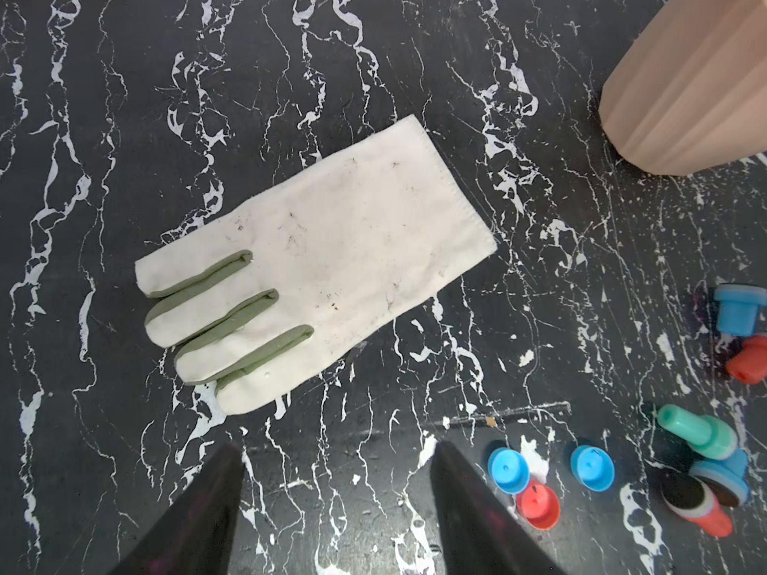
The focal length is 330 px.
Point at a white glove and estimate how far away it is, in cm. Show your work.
Pixel: (339, 248)
Edges: (193, 337), (458, 189)
Apparent span = √((458 - 193)² + (337 - 189)²) = 304 px
Real span ≈ 23.1 cm
Depth = focal length × real span / apparent span = 330 × 23.1 / 304 = 25.1 cm
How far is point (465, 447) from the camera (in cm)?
23.5
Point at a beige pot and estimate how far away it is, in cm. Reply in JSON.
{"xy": [710, 93], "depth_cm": 20.6}
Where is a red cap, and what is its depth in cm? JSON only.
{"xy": [537, 500], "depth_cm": 22.8}
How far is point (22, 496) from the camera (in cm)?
21.9
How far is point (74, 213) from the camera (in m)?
0.260
